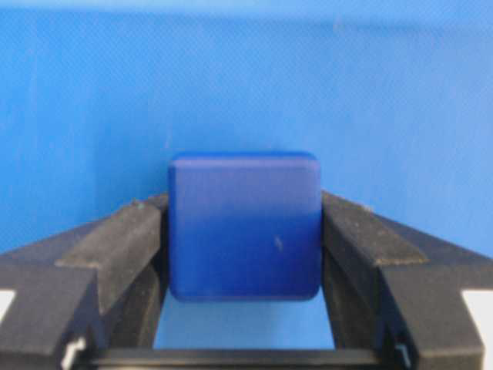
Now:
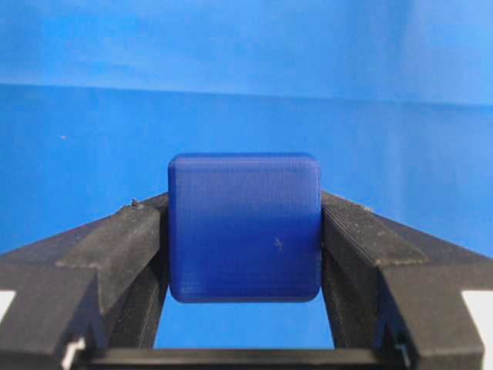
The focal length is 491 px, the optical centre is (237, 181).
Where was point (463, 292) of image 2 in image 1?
on the gripper
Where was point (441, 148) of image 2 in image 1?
out of view
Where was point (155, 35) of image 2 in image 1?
out of view
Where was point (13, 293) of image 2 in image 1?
on the gripper
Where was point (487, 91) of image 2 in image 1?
out of view
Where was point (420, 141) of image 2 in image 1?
out of view
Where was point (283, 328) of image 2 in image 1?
out of view
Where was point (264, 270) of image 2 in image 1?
moved
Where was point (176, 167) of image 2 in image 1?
moved
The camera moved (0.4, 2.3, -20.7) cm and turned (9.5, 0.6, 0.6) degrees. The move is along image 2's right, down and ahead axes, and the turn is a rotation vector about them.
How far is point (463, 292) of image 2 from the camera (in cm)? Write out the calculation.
In image 1: it moves with the camera, so can't triangulate
Estimated depth ≈ 8.8 cm
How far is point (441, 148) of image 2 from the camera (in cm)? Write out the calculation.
In image 1: out of view, so can't triangulate
Estimated depth ≈ 37.6 cm
